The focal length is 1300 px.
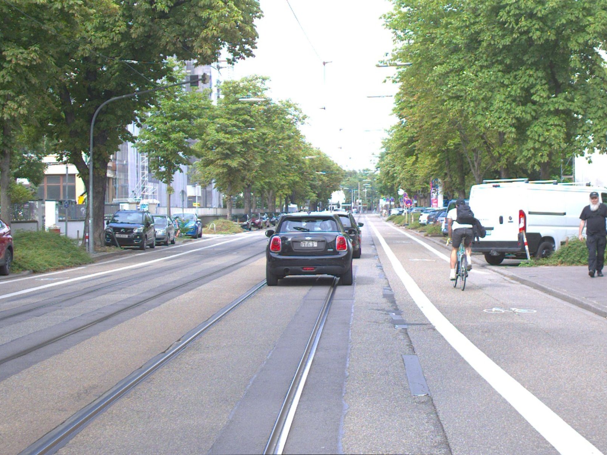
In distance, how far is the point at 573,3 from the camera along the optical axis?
43.0 m

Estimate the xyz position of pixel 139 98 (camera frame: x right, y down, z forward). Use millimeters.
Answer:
(-6165, -4829, 48907)

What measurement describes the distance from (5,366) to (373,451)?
568 centimetres

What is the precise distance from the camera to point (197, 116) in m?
66.3

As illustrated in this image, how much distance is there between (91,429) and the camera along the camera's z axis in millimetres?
9333

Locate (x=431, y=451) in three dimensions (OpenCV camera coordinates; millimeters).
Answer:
(814, 1416, 8269)

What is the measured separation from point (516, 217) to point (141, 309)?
55.8 ft

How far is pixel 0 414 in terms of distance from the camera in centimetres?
981

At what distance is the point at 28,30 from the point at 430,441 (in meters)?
29.8

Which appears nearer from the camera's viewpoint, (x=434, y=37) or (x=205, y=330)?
(x=205, y=330)

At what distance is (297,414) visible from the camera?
976 centimetres

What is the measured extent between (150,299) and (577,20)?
25324 millimetres

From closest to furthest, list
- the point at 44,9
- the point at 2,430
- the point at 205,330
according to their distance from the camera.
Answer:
the point at 2,430 < the point at 205,330 < the point at 44,9

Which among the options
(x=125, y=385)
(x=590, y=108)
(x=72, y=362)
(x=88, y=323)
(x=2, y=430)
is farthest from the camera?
(x=590, y=108)

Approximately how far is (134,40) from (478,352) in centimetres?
3285

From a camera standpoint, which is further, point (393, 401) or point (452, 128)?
point (452, 128)

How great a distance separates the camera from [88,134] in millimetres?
48017

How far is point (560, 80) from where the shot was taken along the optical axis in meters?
50.2

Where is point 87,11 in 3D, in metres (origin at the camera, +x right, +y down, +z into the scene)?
(-5.85, -5.81, 35.20)

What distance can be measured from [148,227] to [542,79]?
1791 centimetres

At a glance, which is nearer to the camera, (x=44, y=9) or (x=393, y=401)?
(x=393, y=401)

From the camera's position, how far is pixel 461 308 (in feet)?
65.7

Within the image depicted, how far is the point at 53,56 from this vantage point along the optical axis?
3835 centimetres
